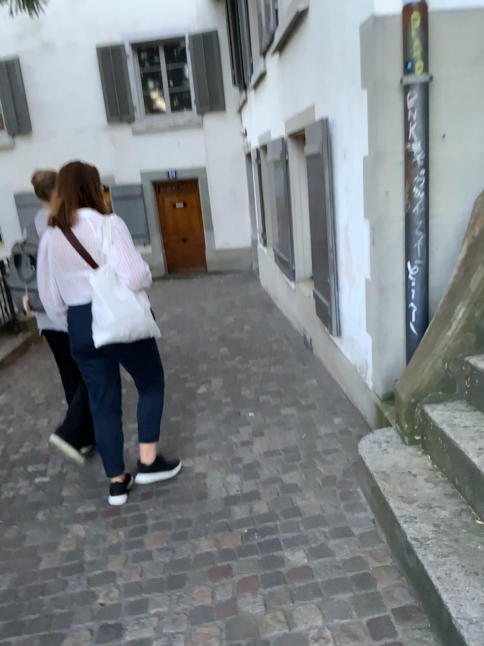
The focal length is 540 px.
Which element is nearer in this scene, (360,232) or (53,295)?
(53,295)

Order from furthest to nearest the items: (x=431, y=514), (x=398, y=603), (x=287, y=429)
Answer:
(x=287, y=429) > (x=431, y=514) > (x=398, y=603)

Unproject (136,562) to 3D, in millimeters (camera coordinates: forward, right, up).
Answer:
(2262, -442, -1040)

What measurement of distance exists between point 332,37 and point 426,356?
1868 mm

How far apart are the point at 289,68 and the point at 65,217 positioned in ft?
9.04

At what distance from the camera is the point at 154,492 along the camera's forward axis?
2807mm

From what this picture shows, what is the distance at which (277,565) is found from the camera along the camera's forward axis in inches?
83.0

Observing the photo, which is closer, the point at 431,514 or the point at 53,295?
the point at 431,514

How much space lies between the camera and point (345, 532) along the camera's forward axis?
225 cm

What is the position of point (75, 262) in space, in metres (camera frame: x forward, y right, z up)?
(2.45, -0.76, 0.24)

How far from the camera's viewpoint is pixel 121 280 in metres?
2.41

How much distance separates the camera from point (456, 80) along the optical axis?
2570 mm

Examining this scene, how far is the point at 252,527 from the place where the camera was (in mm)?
2381

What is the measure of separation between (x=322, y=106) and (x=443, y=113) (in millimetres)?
1010

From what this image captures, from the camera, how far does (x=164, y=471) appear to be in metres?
2.93

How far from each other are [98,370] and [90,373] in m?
0.04

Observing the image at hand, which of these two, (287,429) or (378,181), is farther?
(287,429)

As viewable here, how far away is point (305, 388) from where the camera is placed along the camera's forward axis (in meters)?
4.01

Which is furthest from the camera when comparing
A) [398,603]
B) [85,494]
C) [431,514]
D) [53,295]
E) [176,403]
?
[176,403]

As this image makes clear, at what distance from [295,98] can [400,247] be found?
7.11 ft

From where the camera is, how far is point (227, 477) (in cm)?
287

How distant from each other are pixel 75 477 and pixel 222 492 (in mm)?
948

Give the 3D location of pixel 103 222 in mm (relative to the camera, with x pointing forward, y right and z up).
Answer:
(2455, -629, 429)
